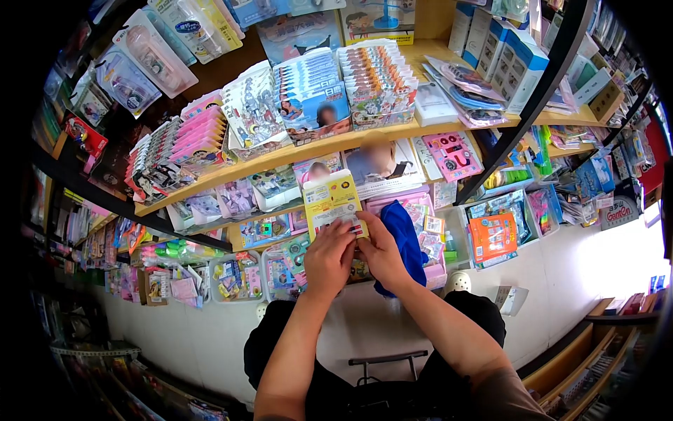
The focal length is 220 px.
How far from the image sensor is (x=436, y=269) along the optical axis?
557 millimetres

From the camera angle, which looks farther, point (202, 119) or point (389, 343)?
point (389, 343)

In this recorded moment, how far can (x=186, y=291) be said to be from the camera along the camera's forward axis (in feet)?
2.445

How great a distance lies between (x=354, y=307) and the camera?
744 mm

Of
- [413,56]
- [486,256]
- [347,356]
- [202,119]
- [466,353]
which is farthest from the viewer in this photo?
[347,356]

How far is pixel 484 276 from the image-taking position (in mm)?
763

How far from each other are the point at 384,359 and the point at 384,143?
0.751 m

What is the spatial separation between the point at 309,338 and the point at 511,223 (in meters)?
0.795

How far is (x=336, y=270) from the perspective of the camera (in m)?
0.315

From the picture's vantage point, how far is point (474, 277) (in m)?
0.771

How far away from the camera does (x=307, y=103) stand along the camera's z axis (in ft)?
0.776

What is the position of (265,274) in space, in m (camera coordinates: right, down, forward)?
(-0.325, 0.245, 0.765)

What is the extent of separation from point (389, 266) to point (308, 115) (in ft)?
0.779

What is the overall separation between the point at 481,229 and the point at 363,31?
702 mm

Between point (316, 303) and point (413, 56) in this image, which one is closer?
point (316, 303)

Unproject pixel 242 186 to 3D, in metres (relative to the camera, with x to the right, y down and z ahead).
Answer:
(-0.250, -0.057, 0.460)

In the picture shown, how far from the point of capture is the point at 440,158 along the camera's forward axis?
0.484 m

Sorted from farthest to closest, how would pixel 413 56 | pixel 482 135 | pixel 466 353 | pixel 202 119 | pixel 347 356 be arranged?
1. pixel 347 356
2. pixel 482 135
3. pixel 413 56
4. pixel 202 119
5. pixel 466 353

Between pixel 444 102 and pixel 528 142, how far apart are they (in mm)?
392

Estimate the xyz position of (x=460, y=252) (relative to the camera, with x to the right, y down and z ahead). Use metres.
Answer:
(0.442, 0.164, 0.768)

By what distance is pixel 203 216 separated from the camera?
0.505 meters

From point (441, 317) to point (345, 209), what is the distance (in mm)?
249

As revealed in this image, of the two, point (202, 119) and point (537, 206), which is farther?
point (537, 206)
